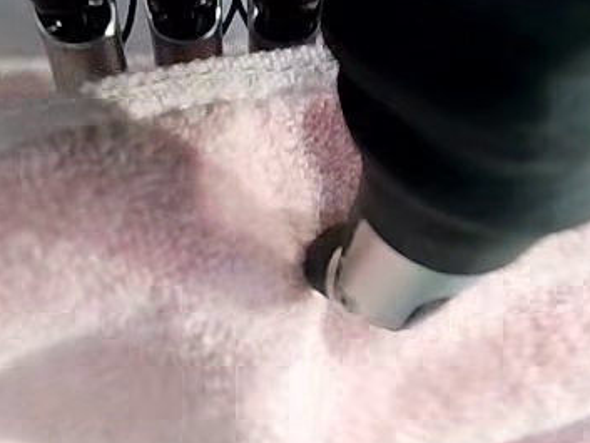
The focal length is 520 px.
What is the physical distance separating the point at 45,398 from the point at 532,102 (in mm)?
150

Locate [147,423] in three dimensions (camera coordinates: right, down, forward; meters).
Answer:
(-0.044, 0.060, 0.155)

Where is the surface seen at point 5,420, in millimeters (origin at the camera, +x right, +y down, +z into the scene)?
(-86, 59, 151)

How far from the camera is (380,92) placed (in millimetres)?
69

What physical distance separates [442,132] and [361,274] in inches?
2.12

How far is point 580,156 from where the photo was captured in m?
0.064

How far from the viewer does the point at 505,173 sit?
67mm

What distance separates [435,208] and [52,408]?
13.2cm

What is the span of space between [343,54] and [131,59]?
9.8cm

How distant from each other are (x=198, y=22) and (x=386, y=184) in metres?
0.067

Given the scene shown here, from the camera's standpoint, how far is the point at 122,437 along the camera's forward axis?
157 mm

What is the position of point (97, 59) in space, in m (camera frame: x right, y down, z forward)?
(-0.049, -0.040, 0.125)

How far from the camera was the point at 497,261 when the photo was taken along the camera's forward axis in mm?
92

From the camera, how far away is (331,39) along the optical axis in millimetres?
71

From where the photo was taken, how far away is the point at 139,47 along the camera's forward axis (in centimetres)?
14.9

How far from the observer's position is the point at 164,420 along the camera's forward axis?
15.4 centimetres

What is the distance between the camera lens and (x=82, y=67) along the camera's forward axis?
0.414 feet
